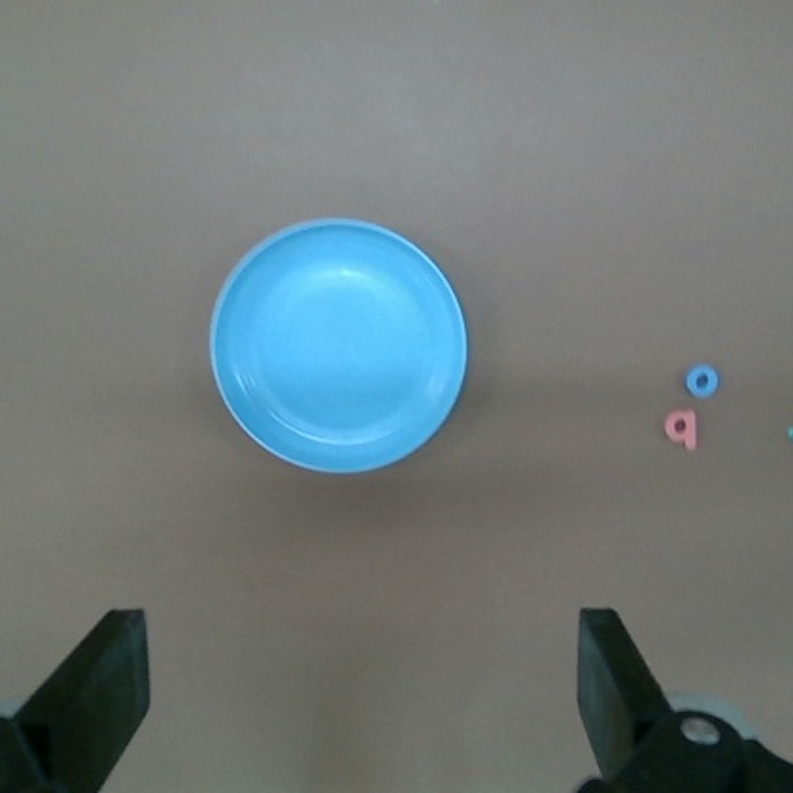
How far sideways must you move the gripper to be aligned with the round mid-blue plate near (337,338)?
Left 0.050 m.
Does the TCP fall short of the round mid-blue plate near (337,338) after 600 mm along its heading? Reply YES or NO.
NO.
